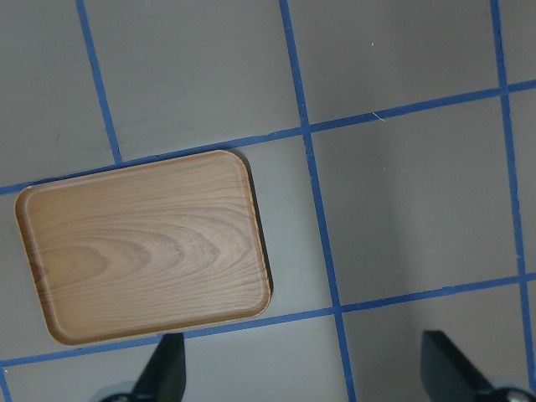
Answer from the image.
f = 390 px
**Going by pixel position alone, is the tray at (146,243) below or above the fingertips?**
above

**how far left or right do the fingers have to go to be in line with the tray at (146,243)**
left: 17.8 centimetres

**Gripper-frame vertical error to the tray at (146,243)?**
down: 3.7 centimetres

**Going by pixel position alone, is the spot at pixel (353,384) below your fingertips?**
yes

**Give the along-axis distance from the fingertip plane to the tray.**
about 35.1 centimetres

